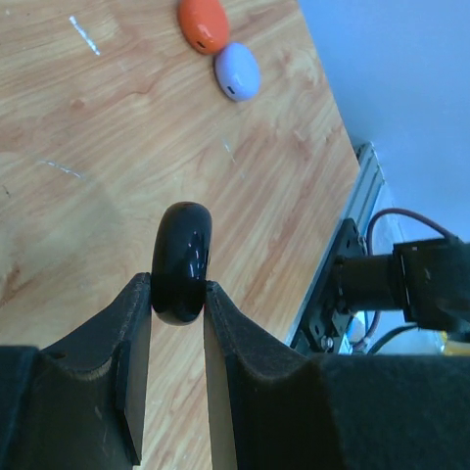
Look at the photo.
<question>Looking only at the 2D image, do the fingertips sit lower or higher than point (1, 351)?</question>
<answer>Higher.</answer>
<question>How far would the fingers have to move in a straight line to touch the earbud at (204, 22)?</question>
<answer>Around 0.241 meters.</answer>
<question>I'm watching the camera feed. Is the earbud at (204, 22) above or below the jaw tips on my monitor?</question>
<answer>Above.</answer>
